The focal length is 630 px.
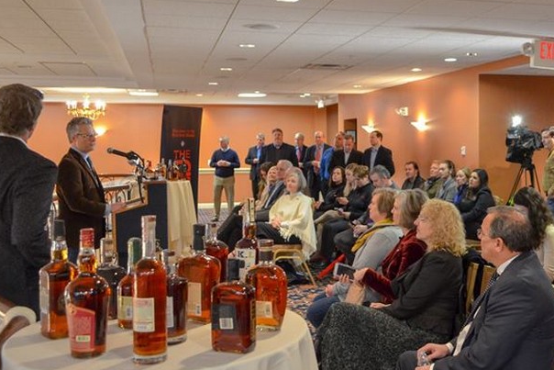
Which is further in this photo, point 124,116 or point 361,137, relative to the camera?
point 124,116

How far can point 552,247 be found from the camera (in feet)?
12.4

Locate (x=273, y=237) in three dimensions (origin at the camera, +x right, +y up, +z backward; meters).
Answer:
(-0.03, -0.48, -5.90)

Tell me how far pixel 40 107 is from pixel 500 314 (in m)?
1.77

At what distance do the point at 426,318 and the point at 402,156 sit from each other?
334 inches

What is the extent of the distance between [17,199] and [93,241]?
0.63 m

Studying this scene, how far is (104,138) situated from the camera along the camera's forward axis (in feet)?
53.2

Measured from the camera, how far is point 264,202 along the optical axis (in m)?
7.08

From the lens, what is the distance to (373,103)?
12.6m

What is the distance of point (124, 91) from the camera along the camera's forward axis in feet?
46.0

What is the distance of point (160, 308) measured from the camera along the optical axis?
144cm

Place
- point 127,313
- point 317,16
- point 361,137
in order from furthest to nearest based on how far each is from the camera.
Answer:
point 361,137
point 317,16
point 127,313

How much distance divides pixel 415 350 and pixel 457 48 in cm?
502

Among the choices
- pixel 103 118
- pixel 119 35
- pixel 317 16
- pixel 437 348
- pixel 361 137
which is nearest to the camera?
pixel 437 348

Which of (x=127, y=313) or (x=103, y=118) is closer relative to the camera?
(x=127, y=313)

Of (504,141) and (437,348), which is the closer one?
(437,348)

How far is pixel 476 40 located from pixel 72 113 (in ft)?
35.5

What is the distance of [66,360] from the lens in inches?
57.5

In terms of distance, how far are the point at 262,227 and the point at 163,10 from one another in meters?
2.13

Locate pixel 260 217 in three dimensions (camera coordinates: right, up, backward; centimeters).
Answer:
(-16, -33, -654)

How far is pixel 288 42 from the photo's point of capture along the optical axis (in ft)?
22.9

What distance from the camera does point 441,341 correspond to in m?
2.95

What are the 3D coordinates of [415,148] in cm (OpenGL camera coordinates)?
(234, 62, -1065)
